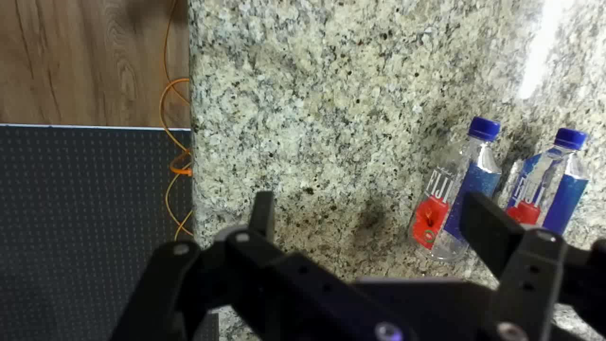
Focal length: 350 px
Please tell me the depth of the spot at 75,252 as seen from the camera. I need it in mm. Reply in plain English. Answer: Close to 1347 mm.
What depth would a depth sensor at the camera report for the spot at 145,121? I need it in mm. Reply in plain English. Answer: 1244 mm or so.
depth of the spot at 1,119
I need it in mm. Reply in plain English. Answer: It's roughly 1142 mm from the lens.
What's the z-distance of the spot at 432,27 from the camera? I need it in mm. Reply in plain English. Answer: 381 mm, roughly.
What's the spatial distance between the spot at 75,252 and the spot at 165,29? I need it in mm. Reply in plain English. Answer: I'd say 916 mm.
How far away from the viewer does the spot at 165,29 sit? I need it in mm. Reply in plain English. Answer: I'd estimate 1158 mm.
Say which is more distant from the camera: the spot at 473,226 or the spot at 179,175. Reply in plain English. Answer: My answer is the spot at 179,175.
